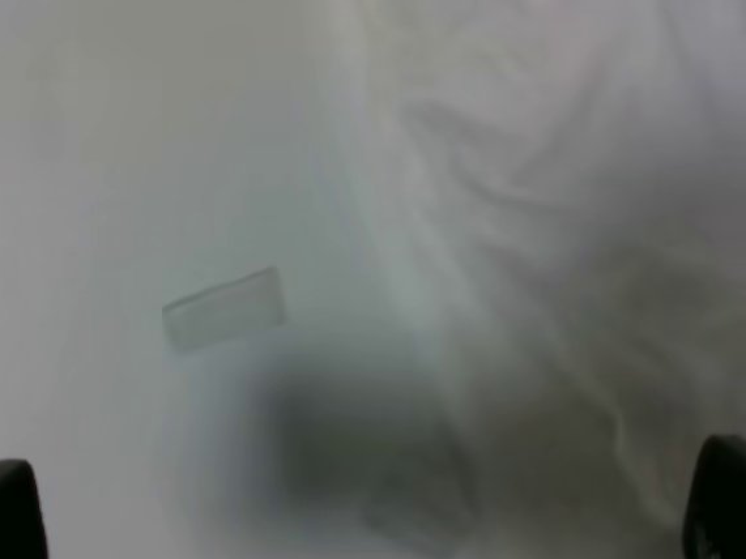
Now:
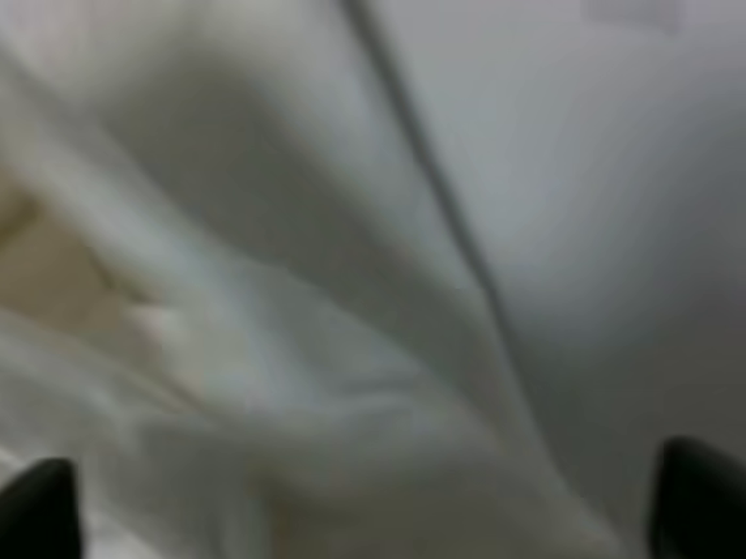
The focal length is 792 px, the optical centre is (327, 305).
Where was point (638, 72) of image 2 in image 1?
out of view
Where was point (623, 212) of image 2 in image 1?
out of view
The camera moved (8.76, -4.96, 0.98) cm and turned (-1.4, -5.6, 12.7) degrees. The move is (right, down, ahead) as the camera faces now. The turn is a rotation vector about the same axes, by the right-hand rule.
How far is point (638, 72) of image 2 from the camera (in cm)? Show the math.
In image 1: out of view, so can't triangulate
Depth by eye ≈ 21.1 cm
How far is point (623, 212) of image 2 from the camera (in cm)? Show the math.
In image 1: out of view, so can't triangulate
Depth by eye ≈ 21.7 cm
